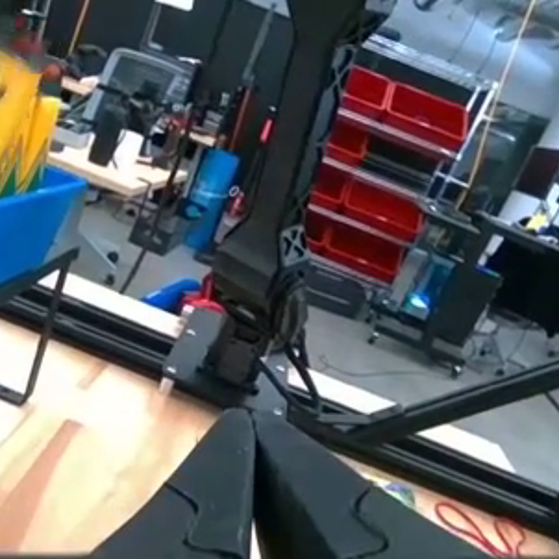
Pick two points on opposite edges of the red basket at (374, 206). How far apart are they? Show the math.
Physical size: about 51.7 cm
Edges: (347, 196), (421, 226)
Size in the image = sqrt((421 - 347)^2 + (226 - 196)^2) = 80 px
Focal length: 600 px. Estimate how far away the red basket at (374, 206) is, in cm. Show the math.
Distance from the camera = focal length * physical size / size in the image = 600 * 51.7 / 80 = 387.8 cm
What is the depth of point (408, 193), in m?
3.85
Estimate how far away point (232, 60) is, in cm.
370.3
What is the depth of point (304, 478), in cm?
7.7
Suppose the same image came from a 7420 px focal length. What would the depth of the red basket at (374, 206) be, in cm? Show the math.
Distance from the camera = focal length * physical size / size in the image = 7420 * 51.7 / 80 = 4795.2 cm
